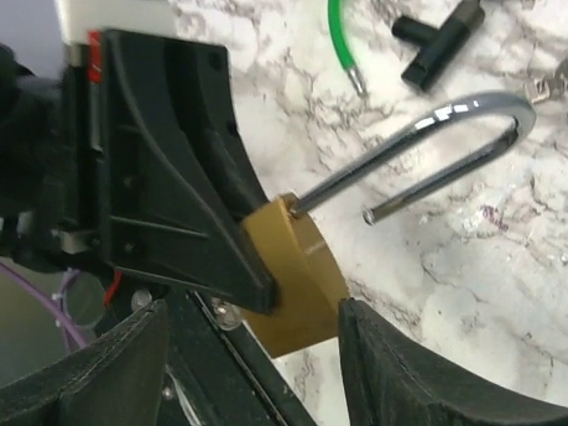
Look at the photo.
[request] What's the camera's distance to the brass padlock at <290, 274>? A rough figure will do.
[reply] Maybe 18 centimetres.
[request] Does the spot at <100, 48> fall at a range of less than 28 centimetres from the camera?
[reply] Yes
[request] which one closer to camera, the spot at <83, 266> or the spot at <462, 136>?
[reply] Pretty sure it's the spot at <462, 136>.
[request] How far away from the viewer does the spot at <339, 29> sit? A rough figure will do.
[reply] It's roughly 47 centimetres from the lens.
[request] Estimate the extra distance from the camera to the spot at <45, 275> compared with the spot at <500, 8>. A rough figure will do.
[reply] My estimate is 22 centimetres.
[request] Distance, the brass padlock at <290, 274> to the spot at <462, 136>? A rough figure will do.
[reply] I get 26 centimetres.
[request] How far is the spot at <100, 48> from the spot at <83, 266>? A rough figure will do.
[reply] Around 37 centimetres.
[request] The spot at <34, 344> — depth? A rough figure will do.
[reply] It's about 59 centimetres away.
